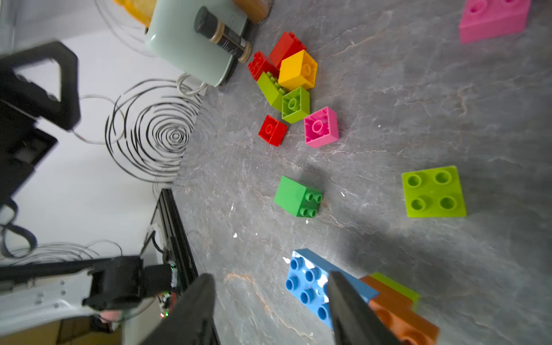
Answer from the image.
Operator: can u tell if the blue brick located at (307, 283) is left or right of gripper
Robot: The blue brick located at (307, 283)? right.
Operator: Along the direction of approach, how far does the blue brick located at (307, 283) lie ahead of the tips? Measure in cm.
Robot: That'd be 3.6 centimetres.
